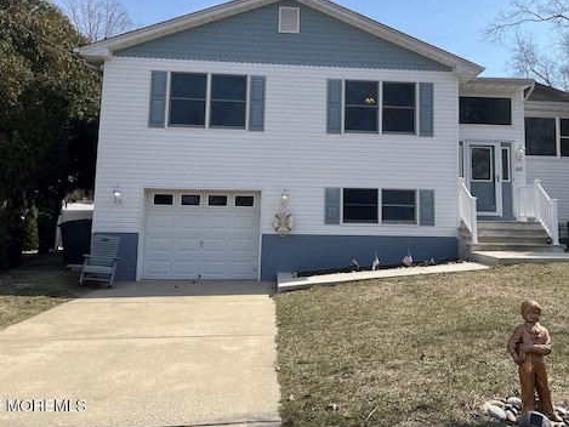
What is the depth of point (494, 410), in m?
4.32
